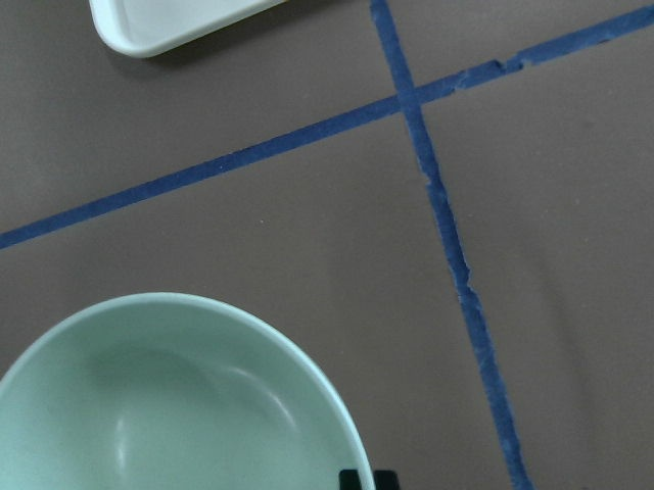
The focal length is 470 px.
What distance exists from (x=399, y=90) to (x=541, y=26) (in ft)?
0.253

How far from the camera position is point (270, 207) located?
27.3cm

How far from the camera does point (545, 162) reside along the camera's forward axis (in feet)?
0.782

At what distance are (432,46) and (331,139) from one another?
0.239 feet

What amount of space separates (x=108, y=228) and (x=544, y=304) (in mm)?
257

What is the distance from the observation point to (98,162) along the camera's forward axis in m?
0.301

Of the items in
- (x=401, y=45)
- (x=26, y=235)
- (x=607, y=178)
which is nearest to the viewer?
(x=607, y=178)

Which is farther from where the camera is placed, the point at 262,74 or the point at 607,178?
the point at 262,74

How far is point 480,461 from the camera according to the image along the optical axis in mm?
241

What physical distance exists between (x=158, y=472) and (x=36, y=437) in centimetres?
4.8

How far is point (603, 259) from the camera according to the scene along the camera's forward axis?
0.231 meters

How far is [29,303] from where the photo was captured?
31.1 centimetres

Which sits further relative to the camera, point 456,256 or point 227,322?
point 456,256

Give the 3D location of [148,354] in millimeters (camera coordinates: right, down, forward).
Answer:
(-71, 44, 186)

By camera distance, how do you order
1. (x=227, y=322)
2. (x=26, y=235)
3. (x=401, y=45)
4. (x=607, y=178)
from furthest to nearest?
(x=26, y=235) → (x=401, y=45) → (x=607, y=178) → (x=227, y=322)

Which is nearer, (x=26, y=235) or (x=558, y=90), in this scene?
(x=558, y=90)

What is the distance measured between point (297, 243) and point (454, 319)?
0.310 ft

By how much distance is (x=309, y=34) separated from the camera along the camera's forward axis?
0.270 meters

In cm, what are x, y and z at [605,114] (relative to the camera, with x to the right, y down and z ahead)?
(13.7, -6.4, 23.2)

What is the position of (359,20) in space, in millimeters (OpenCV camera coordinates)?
(17, -124, 263)

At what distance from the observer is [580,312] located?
23.3 cm

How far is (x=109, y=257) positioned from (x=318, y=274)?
0.136 metres

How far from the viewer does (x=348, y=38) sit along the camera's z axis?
26.4cm
